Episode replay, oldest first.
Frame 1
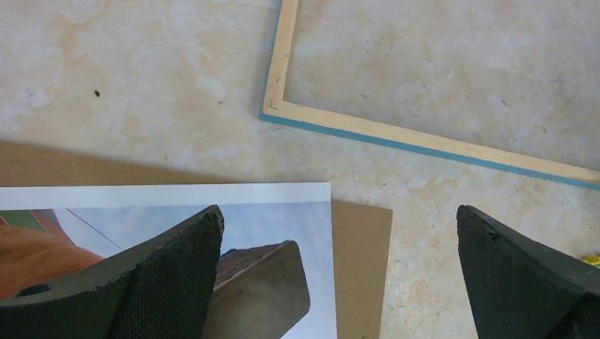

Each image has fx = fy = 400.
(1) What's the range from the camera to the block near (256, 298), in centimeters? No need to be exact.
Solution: 32 centimetres.
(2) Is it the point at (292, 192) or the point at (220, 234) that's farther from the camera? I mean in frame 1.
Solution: The point at (292, 192).
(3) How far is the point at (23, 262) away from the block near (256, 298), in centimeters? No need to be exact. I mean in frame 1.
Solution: 16 centimetres.
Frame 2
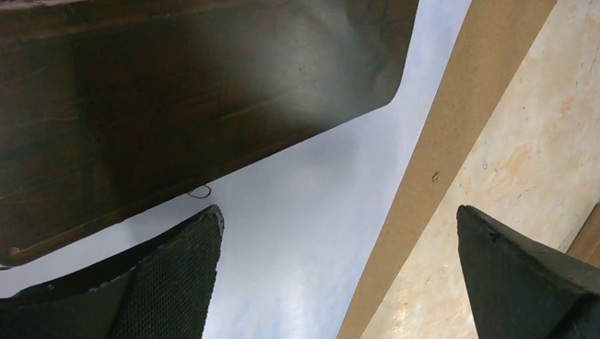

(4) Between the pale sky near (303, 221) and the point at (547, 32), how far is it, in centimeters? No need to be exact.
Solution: 17 centimetres.
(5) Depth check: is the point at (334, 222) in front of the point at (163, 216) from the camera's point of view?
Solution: No.
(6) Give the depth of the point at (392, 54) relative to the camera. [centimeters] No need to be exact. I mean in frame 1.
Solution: 38 centimetres.
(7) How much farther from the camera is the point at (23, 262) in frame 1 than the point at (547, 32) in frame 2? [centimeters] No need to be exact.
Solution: 9 centimetres.
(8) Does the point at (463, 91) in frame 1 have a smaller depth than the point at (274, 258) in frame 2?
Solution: No.
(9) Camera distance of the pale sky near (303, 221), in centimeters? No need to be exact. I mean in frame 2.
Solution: 18 centimetres.
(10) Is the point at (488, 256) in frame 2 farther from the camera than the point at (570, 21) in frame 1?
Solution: No.
